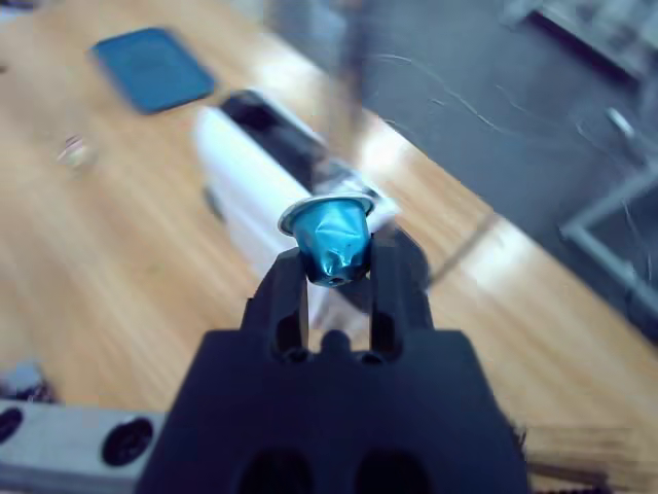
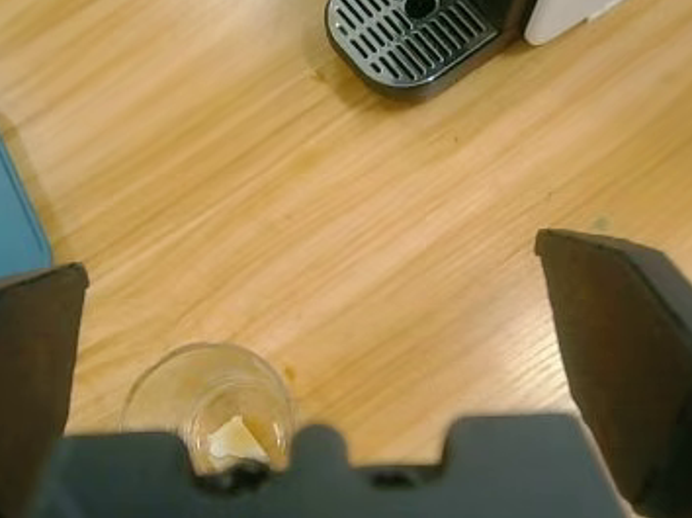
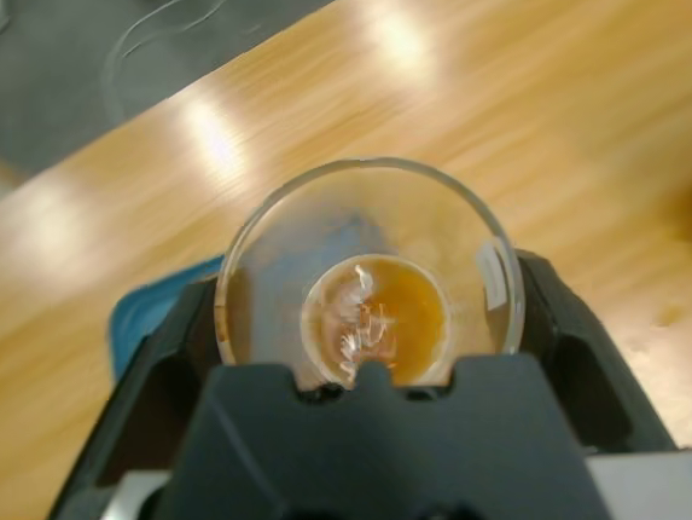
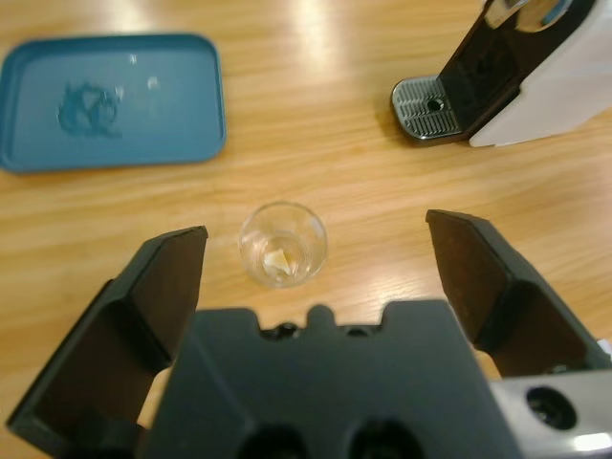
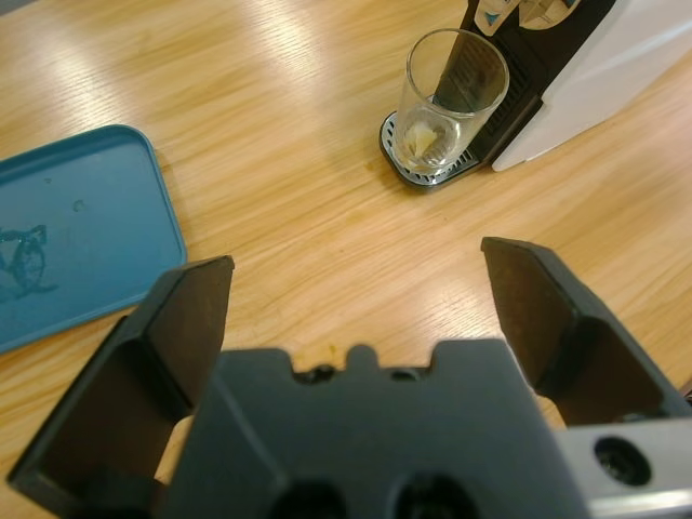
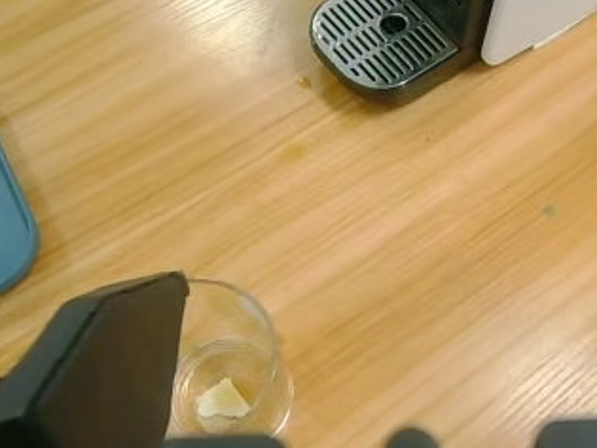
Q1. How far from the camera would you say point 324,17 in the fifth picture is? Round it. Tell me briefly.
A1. Roughly 35 cm.

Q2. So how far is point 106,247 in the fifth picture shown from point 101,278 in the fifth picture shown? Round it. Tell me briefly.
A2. My estimate is 3 cm.

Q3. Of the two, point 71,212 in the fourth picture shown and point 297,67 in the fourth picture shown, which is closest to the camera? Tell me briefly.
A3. Point 71,212 in the fourth picture shown sits closer.

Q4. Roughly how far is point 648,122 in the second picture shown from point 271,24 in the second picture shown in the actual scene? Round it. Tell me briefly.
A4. 23 cm or so.

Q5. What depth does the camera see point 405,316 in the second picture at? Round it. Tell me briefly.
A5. It's 32 cm away.

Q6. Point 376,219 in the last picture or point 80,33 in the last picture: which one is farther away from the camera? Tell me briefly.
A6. That would be point 80,33 in the last picture.

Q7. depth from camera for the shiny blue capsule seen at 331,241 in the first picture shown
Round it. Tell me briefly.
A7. Depth: 11 cm.

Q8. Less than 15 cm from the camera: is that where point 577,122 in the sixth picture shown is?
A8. Nope

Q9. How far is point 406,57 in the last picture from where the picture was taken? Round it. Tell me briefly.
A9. It's about 38 cm away.

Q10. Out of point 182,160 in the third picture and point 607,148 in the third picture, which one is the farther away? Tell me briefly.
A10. Probably point 182,160 in the third picture.

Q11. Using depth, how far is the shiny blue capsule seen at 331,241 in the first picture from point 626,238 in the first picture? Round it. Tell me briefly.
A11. They're about 238 cm apart.

